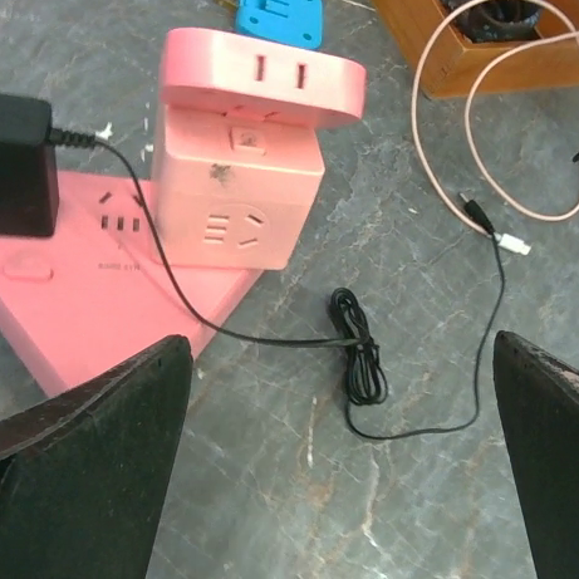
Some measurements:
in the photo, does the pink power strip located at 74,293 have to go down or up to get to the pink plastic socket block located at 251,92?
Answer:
up
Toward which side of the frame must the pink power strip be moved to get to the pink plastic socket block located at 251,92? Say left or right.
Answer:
right
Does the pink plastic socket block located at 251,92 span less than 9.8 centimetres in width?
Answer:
yes
